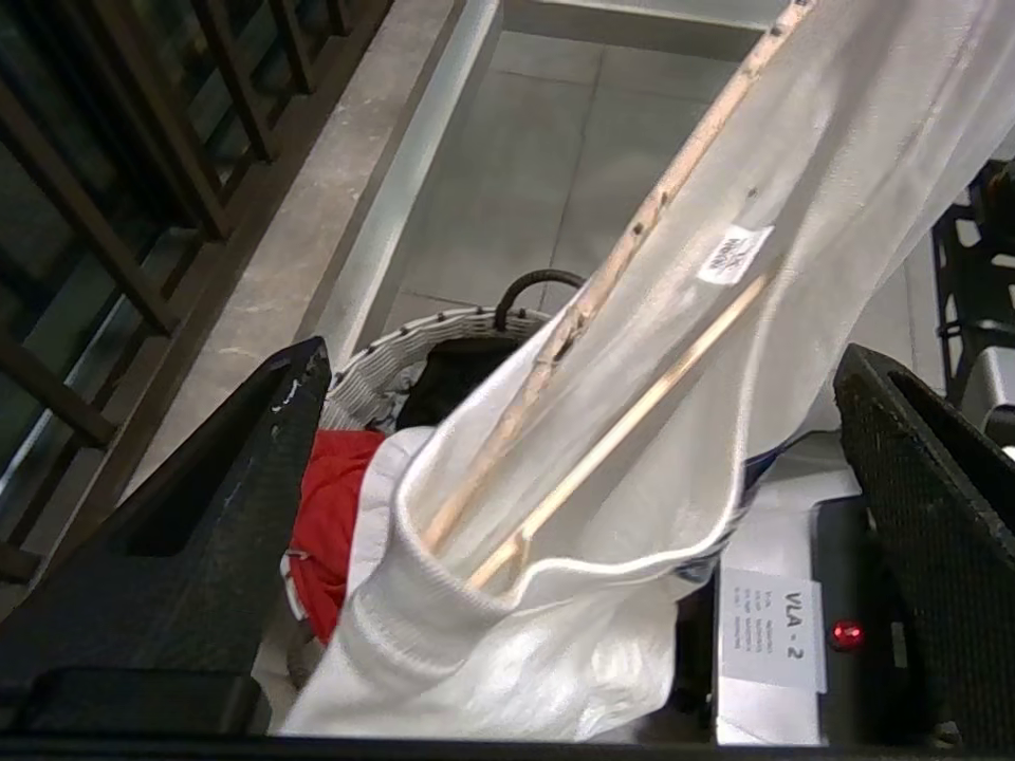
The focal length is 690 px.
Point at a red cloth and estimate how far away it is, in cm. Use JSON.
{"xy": [346, 447], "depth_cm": 61.9}
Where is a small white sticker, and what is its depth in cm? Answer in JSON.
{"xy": [769, 604], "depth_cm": 63.2}
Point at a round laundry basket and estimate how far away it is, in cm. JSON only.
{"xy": [360, 394], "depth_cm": 69.6}
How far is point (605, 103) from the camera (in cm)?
144.9
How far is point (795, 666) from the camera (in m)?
0.606
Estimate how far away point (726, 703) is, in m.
0.592
